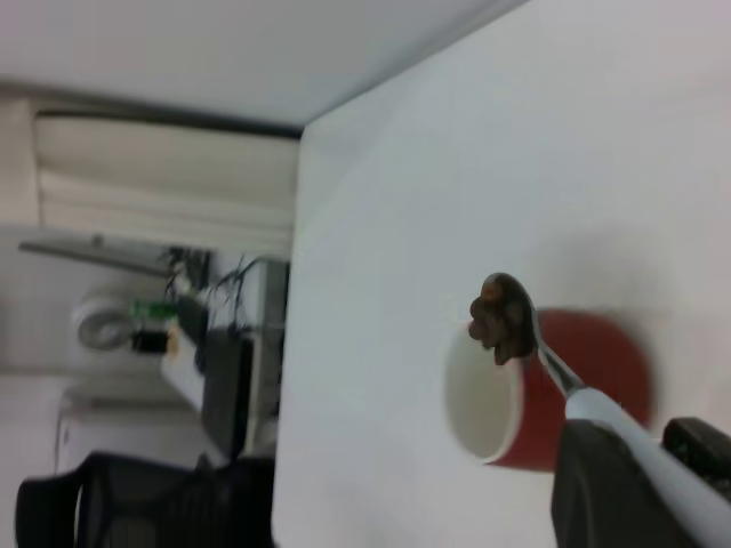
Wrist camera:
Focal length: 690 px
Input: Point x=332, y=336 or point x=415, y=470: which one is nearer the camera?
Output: Point x=415, y=470
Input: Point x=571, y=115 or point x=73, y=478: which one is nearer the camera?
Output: Point x=571, y=115
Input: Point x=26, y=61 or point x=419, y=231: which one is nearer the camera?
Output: Point x=419, y=231
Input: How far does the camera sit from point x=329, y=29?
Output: 0.60m
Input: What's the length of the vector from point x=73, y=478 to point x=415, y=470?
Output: 1.96m
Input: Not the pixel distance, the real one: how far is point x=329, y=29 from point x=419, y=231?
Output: 0.19m
